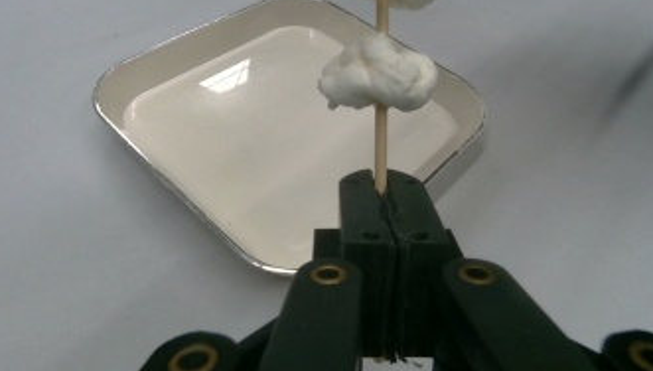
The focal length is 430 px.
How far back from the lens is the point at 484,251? roughly 0.18m
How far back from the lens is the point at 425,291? roughly 0.08m
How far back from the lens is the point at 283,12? roughly 0.26m
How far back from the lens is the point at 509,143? roughly 0.23m
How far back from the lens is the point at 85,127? roughly 0.21m
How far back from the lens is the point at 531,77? roughly 0.27m
